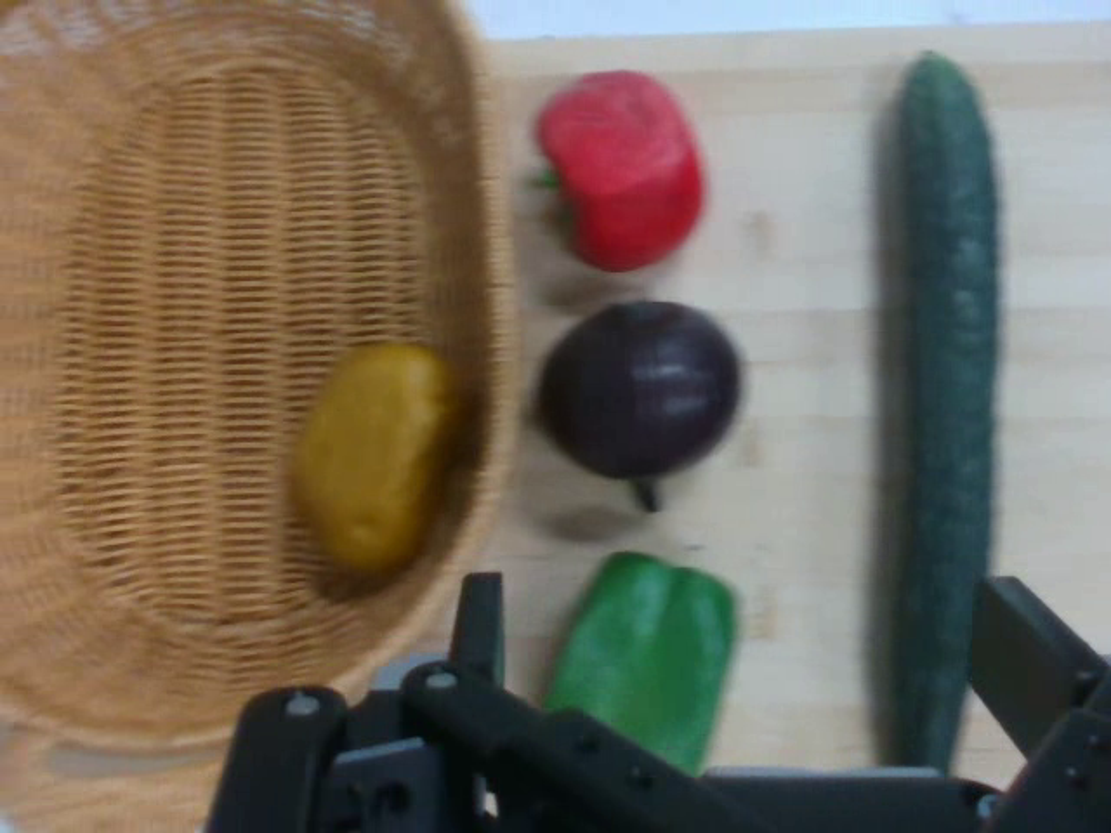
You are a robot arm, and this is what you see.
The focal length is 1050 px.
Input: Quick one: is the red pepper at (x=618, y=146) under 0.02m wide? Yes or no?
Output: No.
